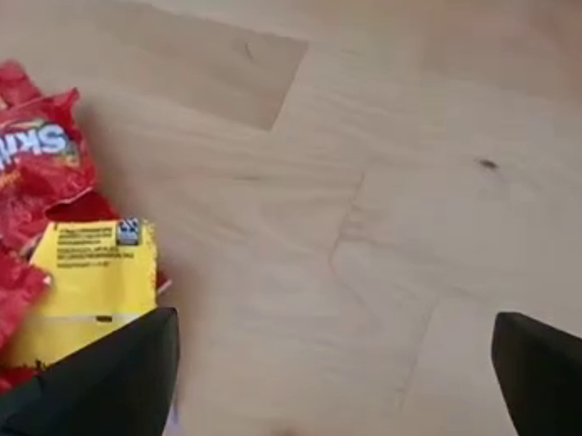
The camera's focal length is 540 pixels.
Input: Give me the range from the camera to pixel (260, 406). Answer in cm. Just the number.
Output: 20.0
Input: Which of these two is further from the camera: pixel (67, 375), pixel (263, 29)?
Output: pixel (263, 29)
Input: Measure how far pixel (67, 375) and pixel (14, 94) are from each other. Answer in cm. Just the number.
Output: 23.8
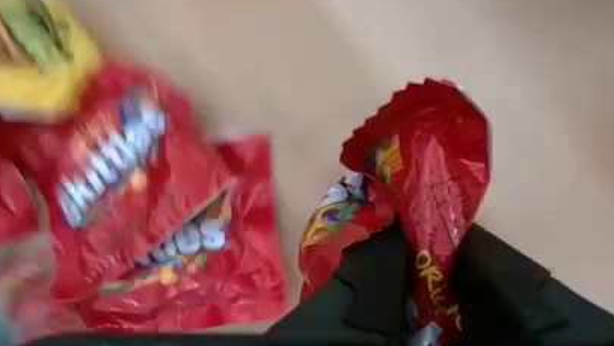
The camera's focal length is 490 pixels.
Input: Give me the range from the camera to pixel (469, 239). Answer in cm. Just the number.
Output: 8.7
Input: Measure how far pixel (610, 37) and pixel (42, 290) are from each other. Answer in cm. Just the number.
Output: 22.6
